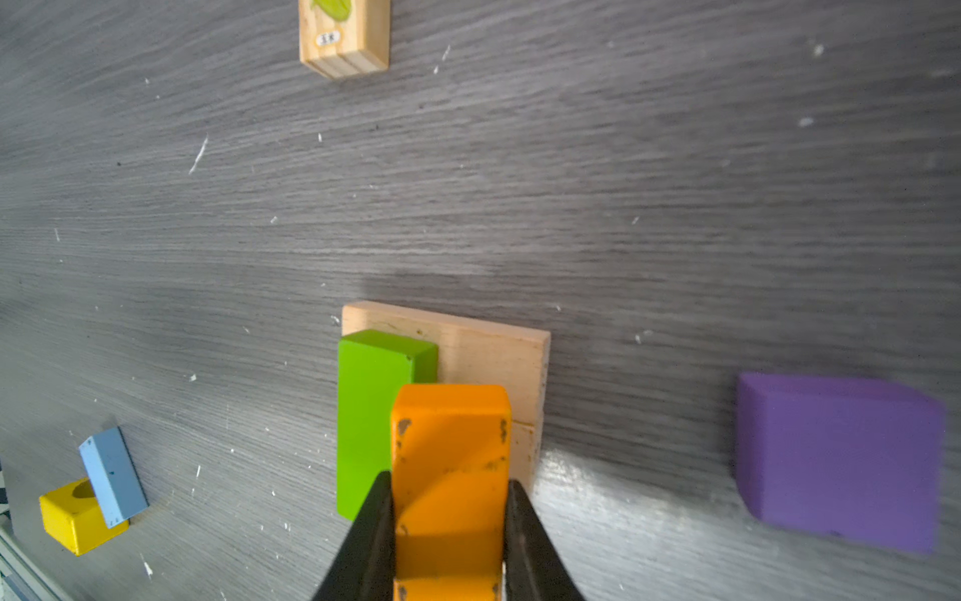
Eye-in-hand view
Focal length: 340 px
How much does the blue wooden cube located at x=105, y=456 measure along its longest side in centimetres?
6.0 centimetres

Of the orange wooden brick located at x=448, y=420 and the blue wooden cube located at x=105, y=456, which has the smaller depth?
the orange wooden brick

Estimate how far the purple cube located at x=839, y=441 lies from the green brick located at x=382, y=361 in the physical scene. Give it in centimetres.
11.1 centimetres

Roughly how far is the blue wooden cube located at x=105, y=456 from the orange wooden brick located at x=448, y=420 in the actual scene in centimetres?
30.5 centimetres

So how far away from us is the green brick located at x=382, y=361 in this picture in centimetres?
10.4 centimetres

